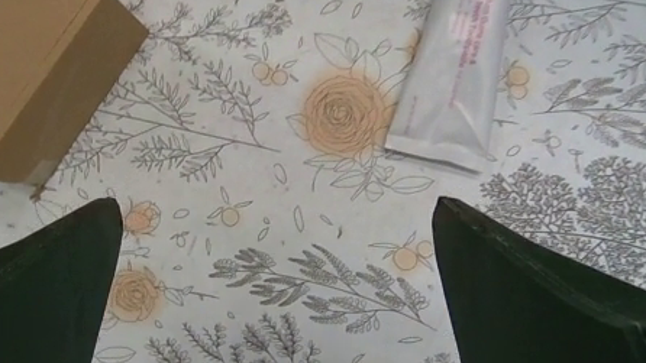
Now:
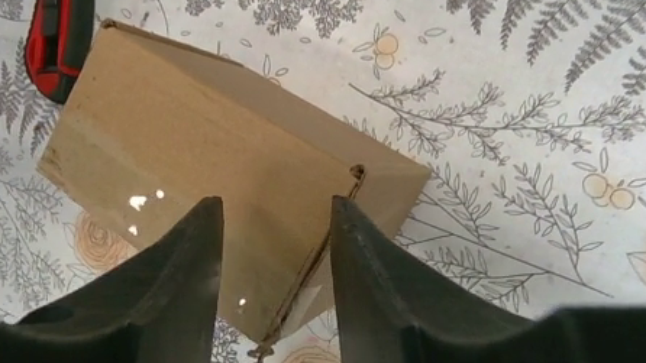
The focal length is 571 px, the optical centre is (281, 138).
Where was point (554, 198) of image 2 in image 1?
[233, 84]
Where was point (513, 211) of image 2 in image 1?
[205, 99]
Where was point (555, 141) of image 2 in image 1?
[231, 41]
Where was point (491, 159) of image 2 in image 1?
[186, 61]
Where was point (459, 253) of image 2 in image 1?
[168, 139]
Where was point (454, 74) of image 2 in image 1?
out of view
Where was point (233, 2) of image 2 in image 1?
out of view
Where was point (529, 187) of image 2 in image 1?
[215, 78]
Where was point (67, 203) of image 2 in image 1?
out of view
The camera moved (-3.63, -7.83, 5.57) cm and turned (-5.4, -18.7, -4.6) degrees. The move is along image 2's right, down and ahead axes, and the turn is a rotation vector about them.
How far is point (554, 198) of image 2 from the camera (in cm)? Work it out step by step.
Match in image 1: (233, 84)
Lens distortion: small
With the camera's turn undone = (233, 84) rotated by (5.4, 18.7, 4.6) degrees = (430, 30)
Parallax in y = 30 - 198 = -168 px
Pixels from centre = 30 - 138 = -108 px
Depth = (focal length * move down - pixels from centre * move ahead) / parallax = (571 * (-7.83) - (-108) * 5.57) / (-168) = (-4470.93 - (-601.56)) / (-168) = -3869.37 / (-168) = 23.0 cm
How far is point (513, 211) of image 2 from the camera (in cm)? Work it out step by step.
Match in image 1: (205, 99)
Lens distortion: small
With the camera's turn undone = (205, 99) rotated by (5.4, 18.7, 4.6) degrees = (399, 45)
Parallax in y = 45 - 211 = -166 px
Pixels from centre = 45 - 138 = -93 px
Depth = (focal length * move down - pixels from centre * move ahead) / parallax = (571 * (-7.83) - (-93) * 5.57) / (-166) = (-4470.93 - (-518.01)) / (-166) = -3952.92 / (-166) = 23.8 cm
